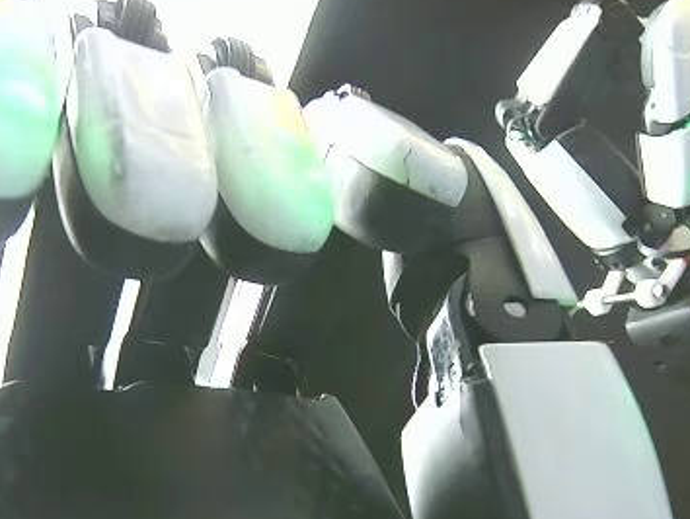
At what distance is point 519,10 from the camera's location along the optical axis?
0.695 m

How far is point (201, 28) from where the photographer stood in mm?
490

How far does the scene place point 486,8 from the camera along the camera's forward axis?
688 millimetres

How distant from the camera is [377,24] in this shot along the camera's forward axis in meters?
0.636

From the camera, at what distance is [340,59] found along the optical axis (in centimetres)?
62.3

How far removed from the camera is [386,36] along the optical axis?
2.121 ft
